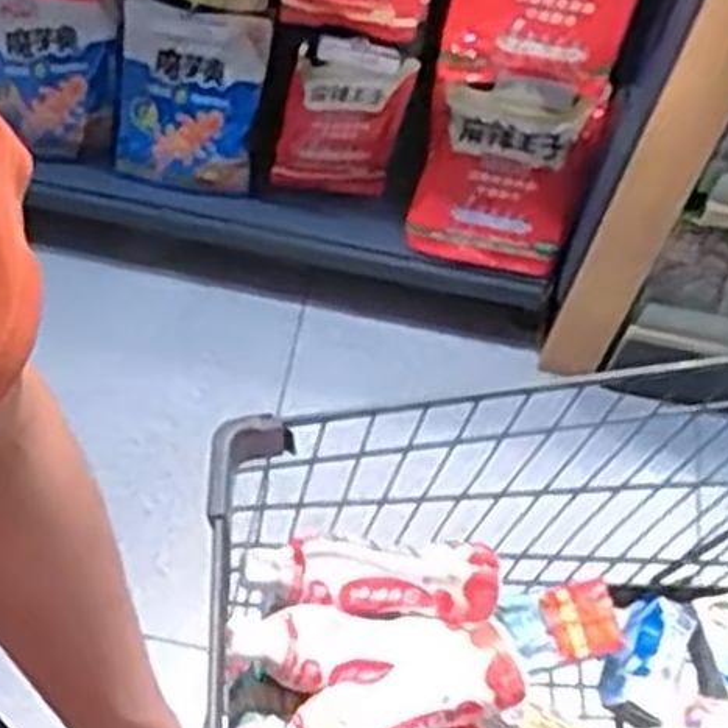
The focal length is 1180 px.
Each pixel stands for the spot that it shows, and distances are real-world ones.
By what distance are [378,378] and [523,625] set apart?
74.1cm

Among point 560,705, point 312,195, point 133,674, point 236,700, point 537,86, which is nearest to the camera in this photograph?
point 133,674

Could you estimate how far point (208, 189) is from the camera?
5.707 feet

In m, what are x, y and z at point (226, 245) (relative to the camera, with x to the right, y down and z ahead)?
(-0.211, -0.181, 1.801)

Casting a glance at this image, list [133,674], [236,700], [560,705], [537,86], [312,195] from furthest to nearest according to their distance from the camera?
1. [312,195]
2. [537,86]
3. [560,705]
4. [236,700]
5. [133,674]

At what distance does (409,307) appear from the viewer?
1.78 meters

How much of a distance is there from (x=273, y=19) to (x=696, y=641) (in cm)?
96.6

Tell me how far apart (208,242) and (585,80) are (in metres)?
0.60

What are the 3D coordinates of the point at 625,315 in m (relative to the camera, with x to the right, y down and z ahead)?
(0.353, -0.064, 1.652)

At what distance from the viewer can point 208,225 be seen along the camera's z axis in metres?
1.78

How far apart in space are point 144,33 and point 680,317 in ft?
2.79

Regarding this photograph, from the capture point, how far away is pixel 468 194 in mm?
1698

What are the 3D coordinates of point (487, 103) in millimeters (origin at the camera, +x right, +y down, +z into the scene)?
(160, -343, 1606)

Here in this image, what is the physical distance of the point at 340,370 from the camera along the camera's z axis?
69.00 inches

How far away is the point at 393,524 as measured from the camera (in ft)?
3.10

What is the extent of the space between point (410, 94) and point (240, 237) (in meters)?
0.34

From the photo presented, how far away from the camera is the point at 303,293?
181.8 cm

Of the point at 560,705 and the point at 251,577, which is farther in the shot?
the point at 560,705

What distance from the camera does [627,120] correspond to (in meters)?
1.56

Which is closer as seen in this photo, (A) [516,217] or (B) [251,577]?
(B) [251,577]

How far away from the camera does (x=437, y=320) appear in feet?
5.81

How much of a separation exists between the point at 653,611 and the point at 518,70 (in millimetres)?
769

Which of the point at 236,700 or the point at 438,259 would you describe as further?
the point at 438,259
